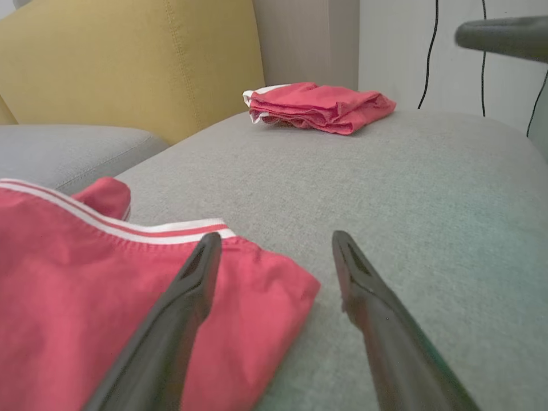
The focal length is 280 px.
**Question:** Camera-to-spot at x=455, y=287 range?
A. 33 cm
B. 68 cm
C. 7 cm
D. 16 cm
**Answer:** D

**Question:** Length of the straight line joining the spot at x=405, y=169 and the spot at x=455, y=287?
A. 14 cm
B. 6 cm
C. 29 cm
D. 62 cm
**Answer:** A

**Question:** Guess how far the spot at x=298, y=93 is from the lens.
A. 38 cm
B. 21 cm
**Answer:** A

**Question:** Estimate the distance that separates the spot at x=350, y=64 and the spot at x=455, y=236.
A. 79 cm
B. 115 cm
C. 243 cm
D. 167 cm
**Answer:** A

